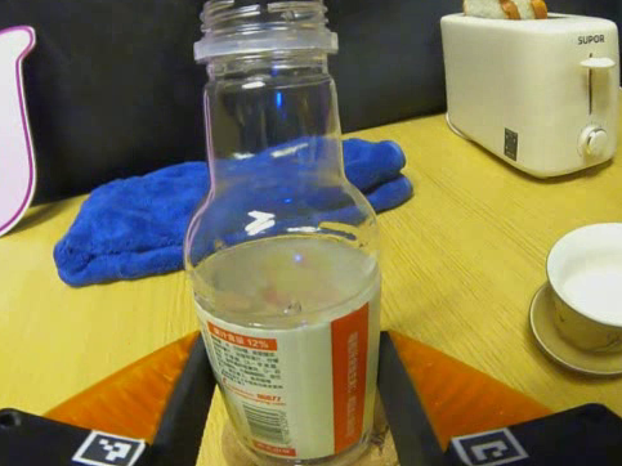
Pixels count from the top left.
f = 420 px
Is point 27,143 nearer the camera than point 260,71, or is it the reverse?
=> It looks like point 260,71 is nearer.
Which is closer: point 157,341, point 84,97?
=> The nearer one is point 157,341.
